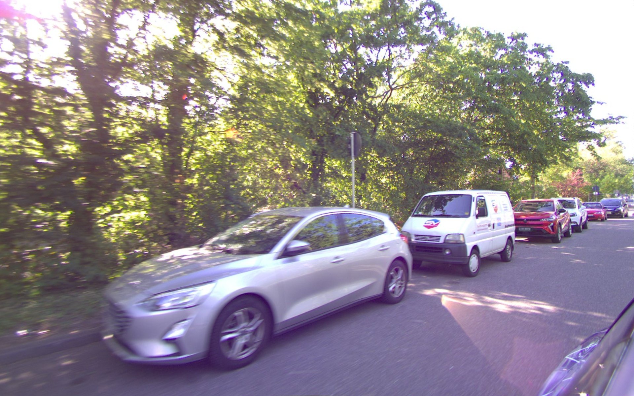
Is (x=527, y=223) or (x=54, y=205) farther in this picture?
(x=527, y=223)

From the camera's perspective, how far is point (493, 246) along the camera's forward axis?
729 centimetres

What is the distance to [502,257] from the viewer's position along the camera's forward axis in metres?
8.56

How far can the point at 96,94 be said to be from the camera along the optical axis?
500 cm

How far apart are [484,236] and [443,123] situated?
4476 millimetres

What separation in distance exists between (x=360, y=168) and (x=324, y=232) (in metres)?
7.57

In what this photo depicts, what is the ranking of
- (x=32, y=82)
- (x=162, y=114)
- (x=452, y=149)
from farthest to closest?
1. (x=452, y=149)
2. (x=162, y=114)
3. (x=32, y=82)

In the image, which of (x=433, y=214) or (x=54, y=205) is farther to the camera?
(x=433, y=214)

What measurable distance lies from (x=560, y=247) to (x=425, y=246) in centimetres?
652

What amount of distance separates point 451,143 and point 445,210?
427 cm

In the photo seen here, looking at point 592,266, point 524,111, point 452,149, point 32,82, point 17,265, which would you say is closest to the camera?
point 32,82

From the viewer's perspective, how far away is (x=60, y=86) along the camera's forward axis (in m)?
4.50

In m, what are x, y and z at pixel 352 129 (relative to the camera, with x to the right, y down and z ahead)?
(1.15, -1.77, 9.37)

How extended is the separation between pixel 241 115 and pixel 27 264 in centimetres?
387

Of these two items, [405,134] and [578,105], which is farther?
[578,105]

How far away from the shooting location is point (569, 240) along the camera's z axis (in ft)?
39.3

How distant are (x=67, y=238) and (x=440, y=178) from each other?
11995mm

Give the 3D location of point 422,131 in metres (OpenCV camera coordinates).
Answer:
(3.77, -2.07, 11.28)

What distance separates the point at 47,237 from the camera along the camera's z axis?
434 centimetres

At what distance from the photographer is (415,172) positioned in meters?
12.8

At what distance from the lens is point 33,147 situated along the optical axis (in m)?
5.35

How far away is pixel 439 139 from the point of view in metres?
11.2

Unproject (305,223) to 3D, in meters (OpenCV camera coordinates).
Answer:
(-0.08, 0.33, 3.80)
